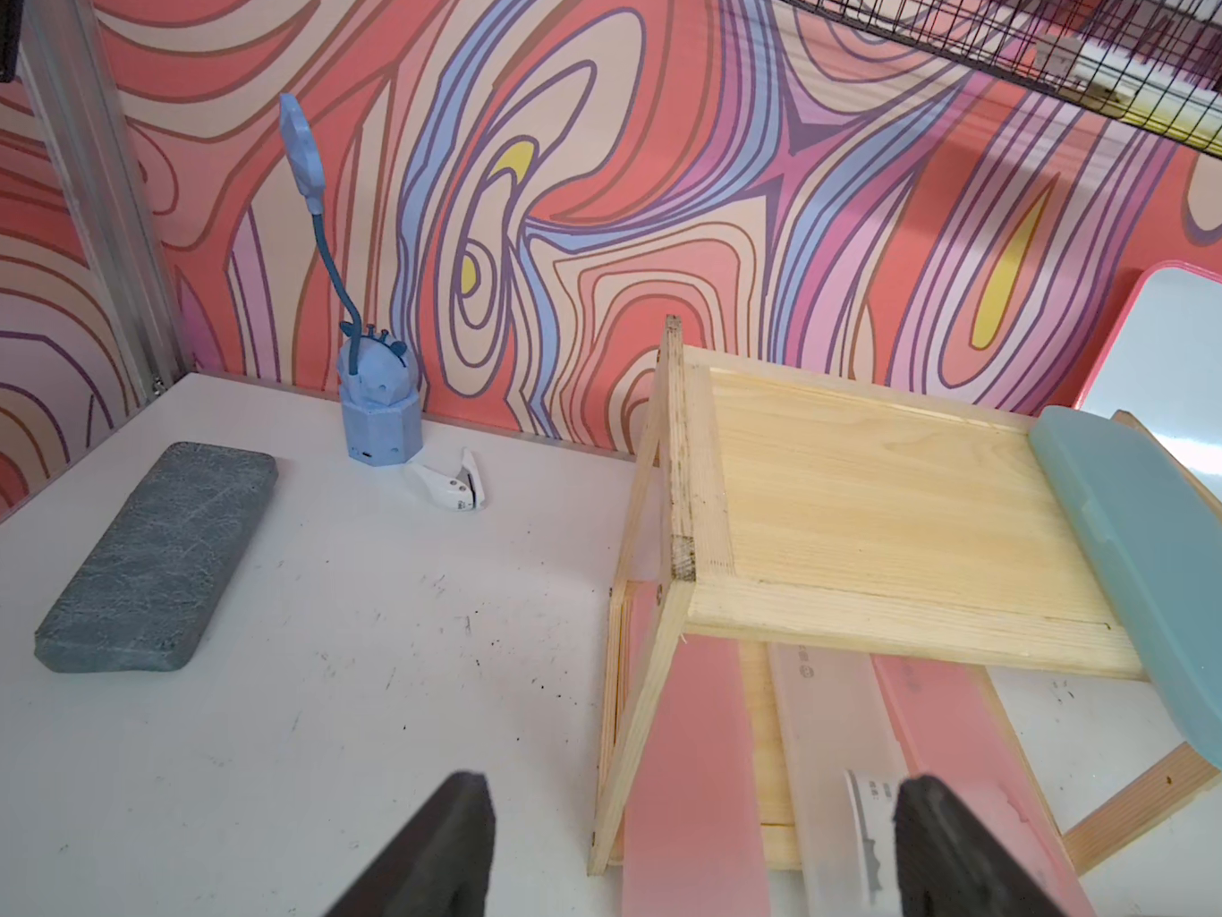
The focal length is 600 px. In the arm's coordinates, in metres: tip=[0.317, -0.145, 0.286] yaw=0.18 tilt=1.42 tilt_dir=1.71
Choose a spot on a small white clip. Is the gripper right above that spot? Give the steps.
Small white clip: at (455, 495)
Going straight down, the gripper lands: below the image
Offset right in the image ≈ -0.143 m
Offset up in the image ≈ 0.339 m
Image right, in the arm's axes = (cos(yaw), sin(yaw)) = (cos(0.18), sin(0.18)) = (0.984, 0.179)
Image up, in the arm's axes = (-sin(yaw), cos(yaw)) = (-0.179, 0.984)
Move = offset right × image right + offset up × image up = -0.143 × (0.984, 0.179) + 0.339 × (-0.179, 0.984) = (-0.201, 0.308) m
New position = tip + move = (0.317, -0.145) + (-0.201, 0.308) = (0.116, 0.163) m
Distance to move = √((-0.201)² + 0.308²) = 0.368 m
Lined up (within 0.02 m)? 0.368 ≥ 0.02, so no
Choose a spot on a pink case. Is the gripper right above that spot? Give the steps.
Pink case: at (693, 905)
Going straight down, the gripper lands: below the image
Offset right in the image ≈ 0.058 m
Offset up in the image ≈ 0.076 m
Image right, in the arm's axes = (cos(yaw), sin(yaw)) = (cos(0.18), sin(0.18)) = (0.984, 0.179)
Image up, in the arm's axes = (-sin(yaw), cos(yaw)) = (-0.179, 0.984)
Move = offset right × image right + offset up × image up = 0.058 × (0.984, 0.179) + 0.076 × (-0.179, 0.984) = (0.043, 0.085) m
New position = tip + move = (0.317, -0.145) + (0.043, 0.085) = (0.360, -0.060) m
Distance to move = √(0.043² + 0.085²) = 0.095 m
Lined up (within 0.02 m)? 0.095 ≥ 0.02, so no
